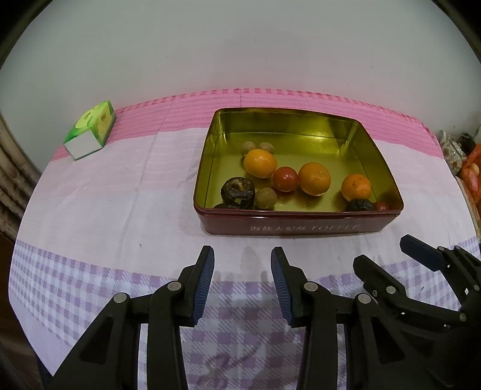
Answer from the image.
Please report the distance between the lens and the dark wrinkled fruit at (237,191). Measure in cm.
Depth: 20.0 centimeters.

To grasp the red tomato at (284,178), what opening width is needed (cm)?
I'd estimate 3.0 centimeters.

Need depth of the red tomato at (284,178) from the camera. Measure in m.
0.207 meters, roughly.

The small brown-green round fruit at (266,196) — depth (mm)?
About 198 millimeters from the camera.

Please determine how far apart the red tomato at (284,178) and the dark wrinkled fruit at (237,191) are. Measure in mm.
Estimated: 57 millimeters.

